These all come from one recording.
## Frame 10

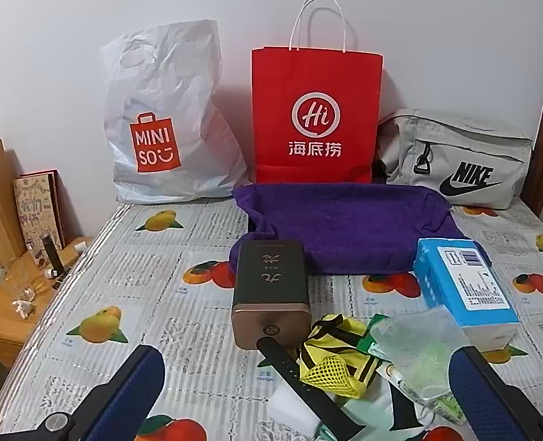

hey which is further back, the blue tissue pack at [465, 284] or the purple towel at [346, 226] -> purple towel
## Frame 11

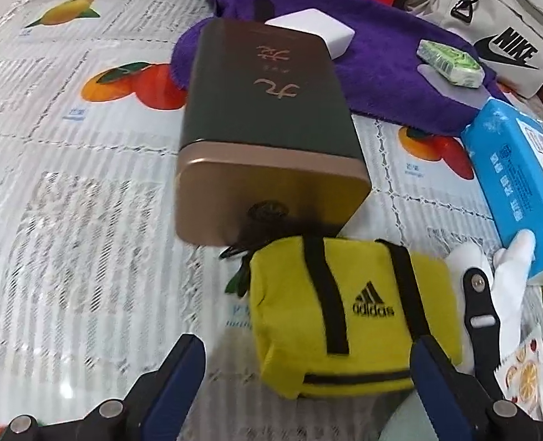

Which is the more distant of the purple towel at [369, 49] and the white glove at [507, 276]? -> purple towel
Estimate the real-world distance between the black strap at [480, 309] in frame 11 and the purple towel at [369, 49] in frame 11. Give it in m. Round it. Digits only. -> 0.29
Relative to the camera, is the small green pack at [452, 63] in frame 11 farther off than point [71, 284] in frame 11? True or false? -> true
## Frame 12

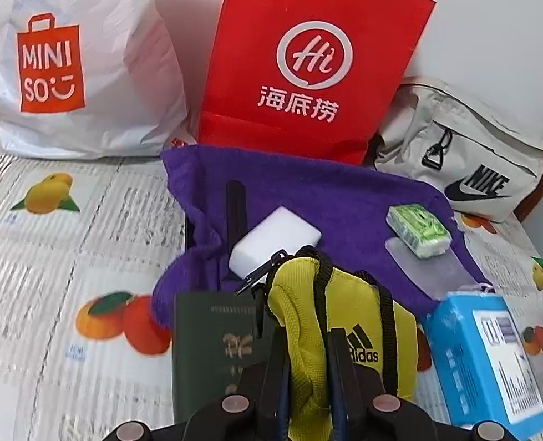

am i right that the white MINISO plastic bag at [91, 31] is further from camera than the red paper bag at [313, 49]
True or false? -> false
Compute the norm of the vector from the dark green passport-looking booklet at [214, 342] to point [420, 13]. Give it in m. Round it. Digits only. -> 0.39
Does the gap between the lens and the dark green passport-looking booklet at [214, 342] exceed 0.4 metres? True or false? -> false
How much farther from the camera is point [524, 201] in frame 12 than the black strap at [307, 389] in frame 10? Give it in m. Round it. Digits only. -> 0.38
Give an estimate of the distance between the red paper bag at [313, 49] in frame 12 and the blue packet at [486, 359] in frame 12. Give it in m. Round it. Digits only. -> 0.36
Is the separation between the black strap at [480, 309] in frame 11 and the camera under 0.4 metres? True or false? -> true
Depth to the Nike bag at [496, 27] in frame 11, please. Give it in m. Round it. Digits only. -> 0.36
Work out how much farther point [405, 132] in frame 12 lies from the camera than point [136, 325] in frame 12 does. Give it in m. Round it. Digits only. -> 0.21
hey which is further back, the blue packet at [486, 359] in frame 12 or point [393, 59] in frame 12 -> point [393, 59] in frame 12
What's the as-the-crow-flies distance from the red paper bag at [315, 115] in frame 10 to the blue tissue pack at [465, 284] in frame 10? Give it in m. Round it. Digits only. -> 0.38
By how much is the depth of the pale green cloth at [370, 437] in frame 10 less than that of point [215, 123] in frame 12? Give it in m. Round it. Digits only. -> 0.16
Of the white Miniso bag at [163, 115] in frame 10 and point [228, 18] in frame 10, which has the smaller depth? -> white Miniso bag at [163, 115] in frame 10
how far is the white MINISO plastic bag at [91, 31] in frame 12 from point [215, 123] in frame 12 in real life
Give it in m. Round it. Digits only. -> 0.21
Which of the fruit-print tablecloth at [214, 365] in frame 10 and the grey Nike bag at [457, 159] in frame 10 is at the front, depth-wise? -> fruit-print tablecloth
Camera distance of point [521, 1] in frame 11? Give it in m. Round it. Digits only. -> 0.33
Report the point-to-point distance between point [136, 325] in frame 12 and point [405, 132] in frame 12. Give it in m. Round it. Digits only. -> 0.42
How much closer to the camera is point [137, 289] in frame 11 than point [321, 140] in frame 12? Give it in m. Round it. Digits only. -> 0.28
